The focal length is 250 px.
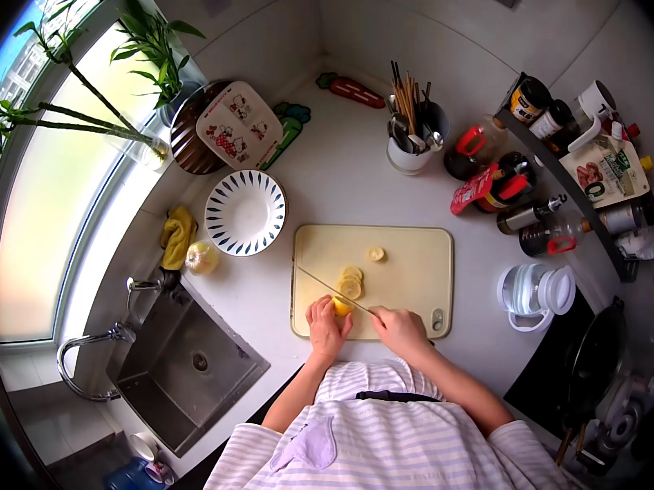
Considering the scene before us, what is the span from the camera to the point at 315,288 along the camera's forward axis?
58.1 cm

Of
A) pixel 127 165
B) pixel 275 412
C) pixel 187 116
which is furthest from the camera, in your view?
pixel 127 165

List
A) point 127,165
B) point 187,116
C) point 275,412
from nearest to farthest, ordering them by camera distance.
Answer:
point 275,412, point 187,116, point 127,165

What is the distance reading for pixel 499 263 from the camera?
1.804 feet

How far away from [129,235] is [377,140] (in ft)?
2.402

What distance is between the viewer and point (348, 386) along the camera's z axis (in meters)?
0.412

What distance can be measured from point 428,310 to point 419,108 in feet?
1.538

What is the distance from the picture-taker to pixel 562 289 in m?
0.353

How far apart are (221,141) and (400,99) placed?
0.428 meters

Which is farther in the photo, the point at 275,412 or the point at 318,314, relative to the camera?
the point at 318,314

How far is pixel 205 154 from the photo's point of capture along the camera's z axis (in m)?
0.561

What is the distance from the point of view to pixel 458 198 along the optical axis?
0.559 meters

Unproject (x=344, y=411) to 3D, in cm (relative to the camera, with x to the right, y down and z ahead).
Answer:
(2.4, 24.2, 30.7)

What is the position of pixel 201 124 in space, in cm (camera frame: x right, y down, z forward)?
(-28.3, -27.0, 46.7)

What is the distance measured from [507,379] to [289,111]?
3.339 ft

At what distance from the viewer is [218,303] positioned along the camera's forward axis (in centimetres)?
61.5

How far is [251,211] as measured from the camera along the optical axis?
0.586 metres

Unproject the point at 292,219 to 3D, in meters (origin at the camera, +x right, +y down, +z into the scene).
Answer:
(-0.084, -0.063, 0.610)

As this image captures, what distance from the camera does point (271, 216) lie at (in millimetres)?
574

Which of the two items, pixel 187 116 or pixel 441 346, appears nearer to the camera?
pixel 187 116

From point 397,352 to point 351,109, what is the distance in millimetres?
641

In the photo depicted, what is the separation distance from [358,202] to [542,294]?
19.66 inches
